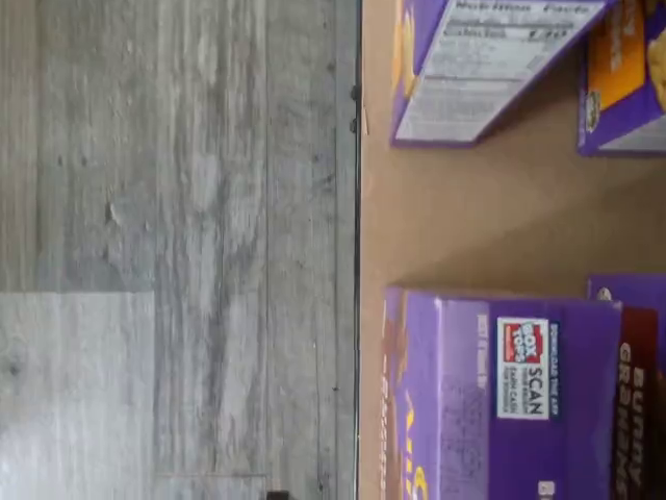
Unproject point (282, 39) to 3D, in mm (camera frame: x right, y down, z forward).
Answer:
(-41, -152, 432)

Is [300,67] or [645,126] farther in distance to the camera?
[300,67]

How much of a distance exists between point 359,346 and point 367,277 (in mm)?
41

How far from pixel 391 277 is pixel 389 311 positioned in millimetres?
71

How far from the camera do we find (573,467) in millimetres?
155

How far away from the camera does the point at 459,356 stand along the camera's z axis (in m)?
0.16

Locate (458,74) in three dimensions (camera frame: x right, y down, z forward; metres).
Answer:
(0.042, -0.068, 0.228)

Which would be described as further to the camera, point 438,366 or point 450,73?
point 450,73

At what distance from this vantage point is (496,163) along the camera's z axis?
35.9 centimetres

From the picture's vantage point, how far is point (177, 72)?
43.1cm

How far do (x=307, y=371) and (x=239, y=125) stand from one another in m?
0.17

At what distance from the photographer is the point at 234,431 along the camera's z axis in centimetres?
42.6

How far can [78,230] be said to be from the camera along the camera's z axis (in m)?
0.43

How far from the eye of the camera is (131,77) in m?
0.43

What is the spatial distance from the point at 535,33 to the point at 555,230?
188 millimetres

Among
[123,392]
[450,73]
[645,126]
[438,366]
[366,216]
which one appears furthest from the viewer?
[123,392]

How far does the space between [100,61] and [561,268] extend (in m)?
0.33

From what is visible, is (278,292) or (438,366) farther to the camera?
(278,292)

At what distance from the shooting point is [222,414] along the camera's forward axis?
426 millimetres

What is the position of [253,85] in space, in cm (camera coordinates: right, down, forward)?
(-6.1, -12.0, 43.1)

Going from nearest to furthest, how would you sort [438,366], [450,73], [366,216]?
1. [438,366]
2. [450,73]
3. [366,216]

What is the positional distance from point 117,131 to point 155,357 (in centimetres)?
15.6

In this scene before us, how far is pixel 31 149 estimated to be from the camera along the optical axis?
42.9 centimetres
